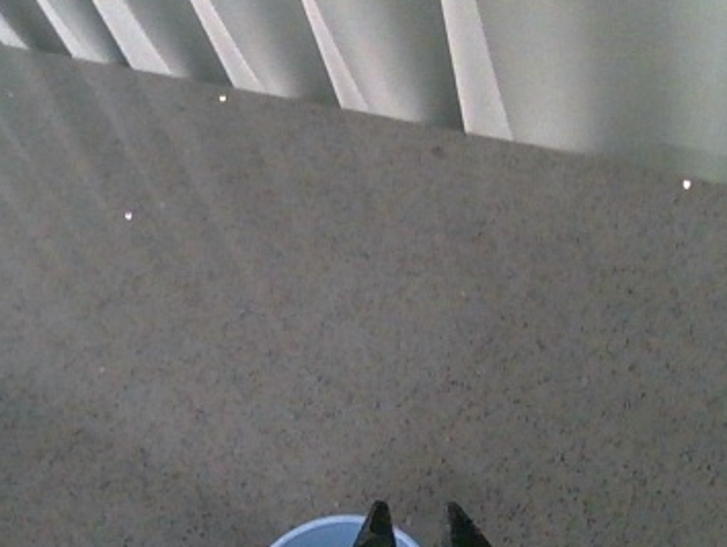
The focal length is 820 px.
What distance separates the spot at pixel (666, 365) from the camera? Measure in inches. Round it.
17 in.
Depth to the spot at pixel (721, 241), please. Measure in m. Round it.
0.47 m.
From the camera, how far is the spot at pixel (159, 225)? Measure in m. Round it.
0.66 m.
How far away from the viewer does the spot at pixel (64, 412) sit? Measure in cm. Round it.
54 cm.
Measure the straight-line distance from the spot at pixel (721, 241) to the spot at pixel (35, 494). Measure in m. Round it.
0.44 m.
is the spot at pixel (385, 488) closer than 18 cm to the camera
No.
